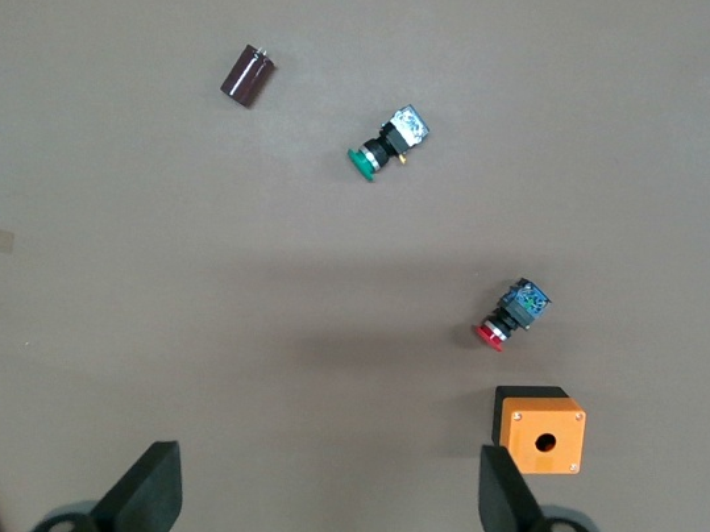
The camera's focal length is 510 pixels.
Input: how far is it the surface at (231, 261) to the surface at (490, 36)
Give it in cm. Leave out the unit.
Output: 35.1
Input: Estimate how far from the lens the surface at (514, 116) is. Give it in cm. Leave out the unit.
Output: 51.7
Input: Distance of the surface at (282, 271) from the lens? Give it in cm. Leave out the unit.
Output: 55.0
